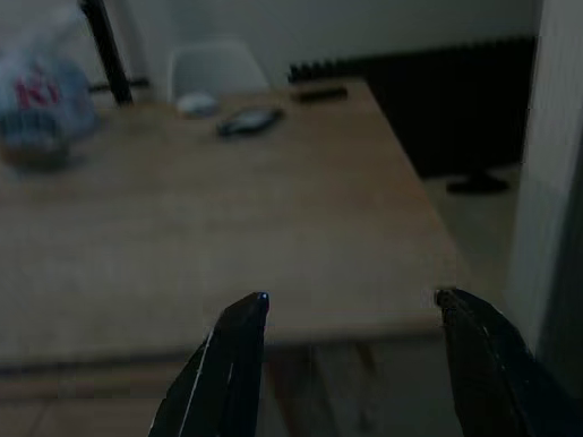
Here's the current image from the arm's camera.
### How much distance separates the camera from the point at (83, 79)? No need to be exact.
73 centimetres.

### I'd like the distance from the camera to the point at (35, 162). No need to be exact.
56 centimetres.

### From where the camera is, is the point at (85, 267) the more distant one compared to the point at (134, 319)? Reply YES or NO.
YES.

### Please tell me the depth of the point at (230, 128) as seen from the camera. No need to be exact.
61 centimetres.

